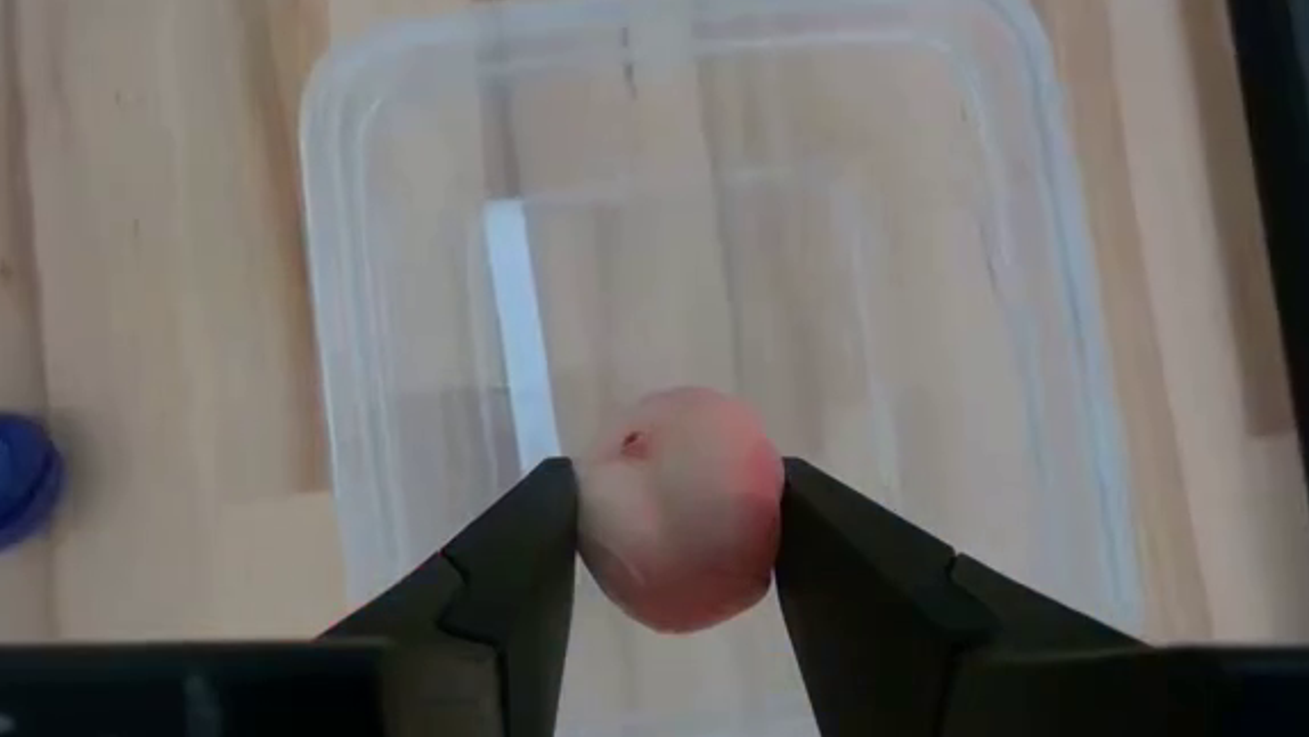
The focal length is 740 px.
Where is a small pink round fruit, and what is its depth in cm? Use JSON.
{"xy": [683, 532], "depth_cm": 9.8}
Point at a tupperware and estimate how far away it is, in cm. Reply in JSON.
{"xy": [350, 288], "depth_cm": 22.6}
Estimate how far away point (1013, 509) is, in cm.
23.4
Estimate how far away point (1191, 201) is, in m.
0.245
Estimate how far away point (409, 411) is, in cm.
22.4
